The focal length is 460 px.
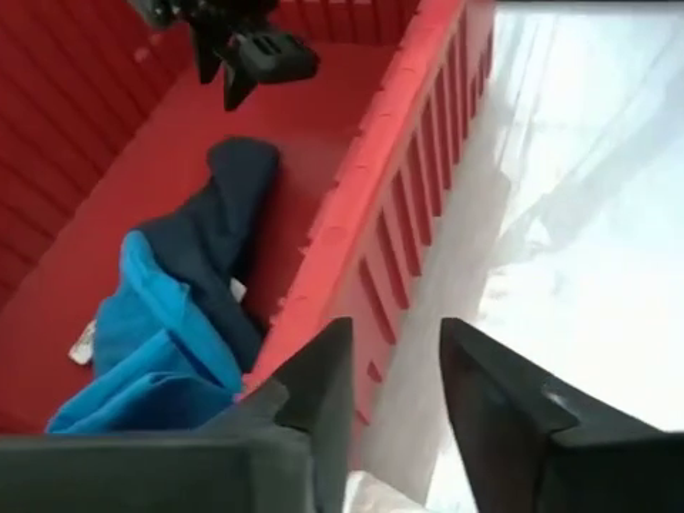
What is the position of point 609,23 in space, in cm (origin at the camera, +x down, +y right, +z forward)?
(-26.5, 30.4, 51.4)

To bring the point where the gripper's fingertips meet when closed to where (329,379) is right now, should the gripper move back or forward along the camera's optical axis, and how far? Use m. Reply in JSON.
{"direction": "back", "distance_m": 0.035}

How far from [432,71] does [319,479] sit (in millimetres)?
220

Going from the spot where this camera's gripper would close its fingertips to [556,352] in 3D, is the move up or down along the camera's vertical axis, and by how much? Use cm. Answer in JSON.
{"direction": "down", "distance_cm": 5.4}

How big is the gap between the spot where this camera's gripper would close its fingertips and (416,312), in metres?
0.290

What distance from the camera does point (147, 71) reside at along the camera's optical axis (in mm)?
565

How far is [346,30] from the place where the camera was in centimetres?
55.0

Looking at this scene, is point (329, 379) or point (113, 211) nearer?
point (329, 379)

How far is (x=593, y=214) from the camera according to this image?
0.400m

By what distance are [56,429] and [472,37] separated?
15.93 inches

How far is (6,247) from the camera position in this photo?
46.1 cm

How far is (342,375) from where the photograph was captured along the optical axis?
0.268ft

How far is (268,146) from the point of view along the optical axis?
479 millimetres

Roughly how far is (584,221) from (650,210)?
2.13 inches

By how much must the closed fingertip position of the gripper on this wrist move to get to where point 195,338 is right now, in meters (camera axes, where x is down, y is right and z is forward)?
(0.035, -0.111, 0.203)

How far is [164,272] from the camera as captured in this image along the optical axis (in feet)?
1.153

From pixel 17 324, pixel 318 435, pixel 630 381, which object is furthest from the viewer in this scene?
pixel 17 324

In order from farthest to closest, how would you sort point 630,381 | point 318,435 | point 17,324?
point 17,324 → point 630,381 → point 318,435

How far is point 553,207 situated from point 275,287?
0.261 meters

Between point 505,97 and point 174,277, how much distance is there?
0.385 metres

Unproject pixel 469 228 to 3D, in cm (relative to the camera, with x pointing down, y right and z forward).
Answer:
(-2.6, 11.8, 42.3)

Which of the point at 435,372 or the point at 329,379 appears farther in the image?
the point at 435,372

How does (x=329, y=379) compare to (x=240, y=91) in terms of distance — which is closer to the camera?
(x=329, y=379)

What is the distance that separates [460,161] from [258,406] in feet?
1.432

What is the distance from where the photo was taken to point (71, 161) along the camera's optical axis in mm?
504

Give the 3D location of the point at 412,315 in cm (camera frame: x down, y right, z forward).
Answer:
(5.1, 6.1, 39.3)

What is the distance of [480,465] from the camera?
0.264 feet
